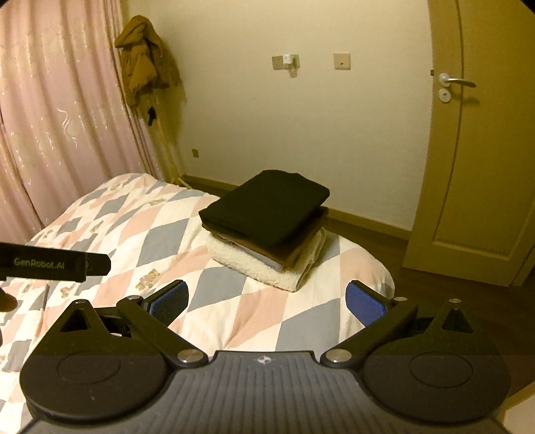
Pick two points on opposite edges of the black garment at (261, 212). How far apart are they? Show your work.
Actual span: about 25.0 cm
Endpoints: (228, 234), (311, 181)
Span in pixels = sqrt((311 - 228)^2 + (234 - 181)^2) = 98 px
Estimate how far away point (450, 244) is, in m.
1.063
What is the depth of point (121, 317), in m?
0.077
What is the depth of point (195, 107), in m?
1.830
